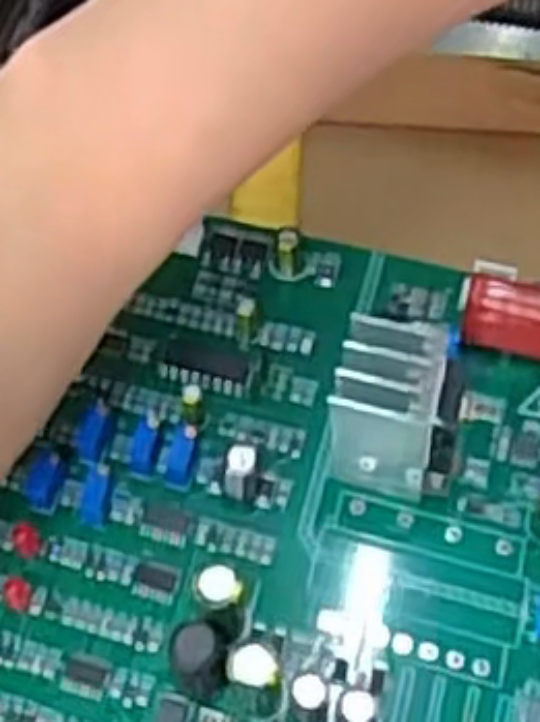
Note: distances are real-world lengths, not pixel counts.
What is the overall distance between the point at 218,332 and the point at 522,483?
74mm

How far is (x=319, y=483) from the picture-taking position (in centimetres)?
28.7

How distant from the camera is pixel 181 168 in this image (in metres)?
0.244

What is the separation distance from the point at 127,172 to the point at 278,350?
0.255 ft

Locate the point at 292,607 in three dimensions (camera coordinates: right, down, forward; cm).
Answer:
(0.4, 4.9, 27.7)

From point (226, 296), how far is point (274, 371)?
0.023 metres

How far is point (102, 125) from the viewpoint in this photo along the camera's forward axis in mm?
237

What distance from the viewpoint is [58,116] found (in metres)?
0.240

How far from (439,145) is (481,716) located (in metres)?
0.232

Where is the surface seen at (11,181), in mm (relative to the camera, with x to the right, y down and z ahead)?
(-46, -32, 234)

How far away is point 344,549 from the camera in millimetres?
282

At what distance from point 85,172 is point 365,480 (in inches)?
3.71

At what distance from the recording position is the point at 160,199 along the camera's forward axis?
24.3 centimetres

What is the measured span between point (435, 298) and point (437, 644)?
0.258 ft

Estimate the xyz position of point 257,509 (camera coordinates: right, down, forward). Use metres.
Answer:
(-0.003, 0.031, 0.286)

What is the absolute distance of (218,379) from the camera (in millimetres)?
297

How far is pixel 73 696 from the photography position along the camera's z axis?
0.268 meters

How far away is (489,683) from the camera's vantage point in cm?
27.0
